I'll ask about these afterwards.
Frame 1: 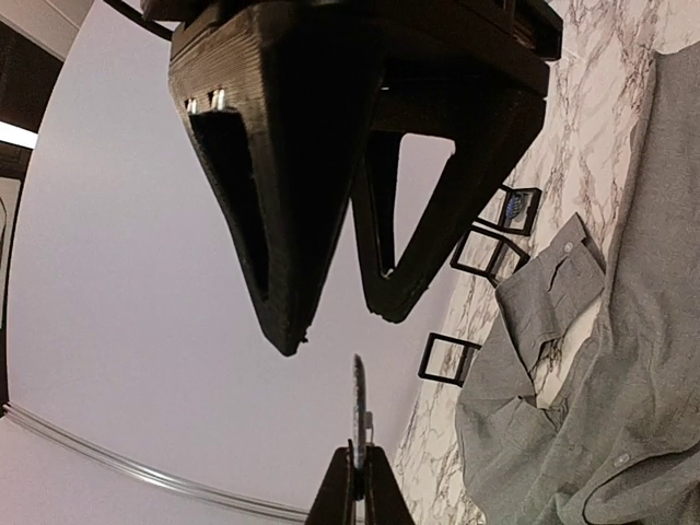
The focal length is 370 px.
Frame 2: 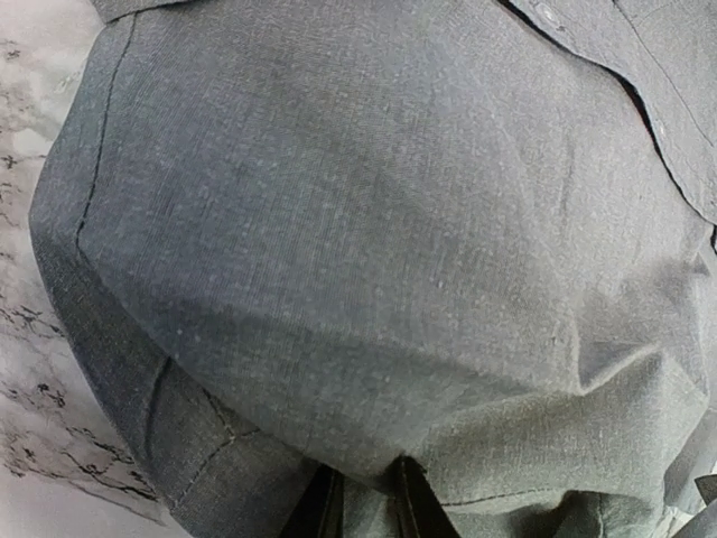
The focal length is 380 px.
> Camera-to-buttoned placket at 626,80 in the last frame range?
It's about 124 millimetres away.
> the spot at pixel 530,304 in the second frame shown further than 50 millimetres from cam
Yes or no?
Yes.
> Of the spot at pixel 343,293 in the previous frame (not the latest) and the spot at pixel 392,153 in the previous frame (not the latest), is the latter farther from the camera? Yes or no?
No.
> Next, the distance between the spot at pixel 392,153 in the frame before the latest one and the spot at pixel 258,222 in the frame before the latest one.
Around 53 millimetres, point to point.
